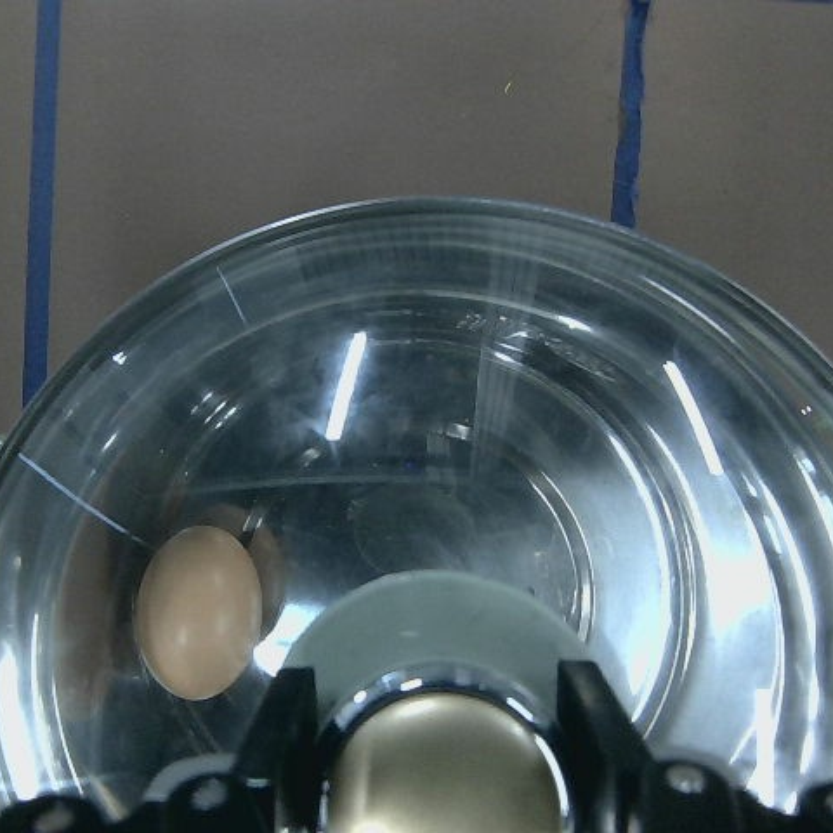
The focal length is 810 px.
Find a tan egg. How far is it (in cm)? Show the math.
Position in the image: (200, 585)
Endpoints: (198, 526), (198, 698)
Span in pixels = 698 − 526 = 172 px
Real span ≈ 5.7 cm
Depth = focal length × real span / span in pixels = 810 × 5.7 / 172 = 26.8 cm
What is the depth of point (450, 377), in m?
0.278
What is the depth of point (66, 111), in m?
0.339
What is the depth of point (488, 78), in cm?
33.2
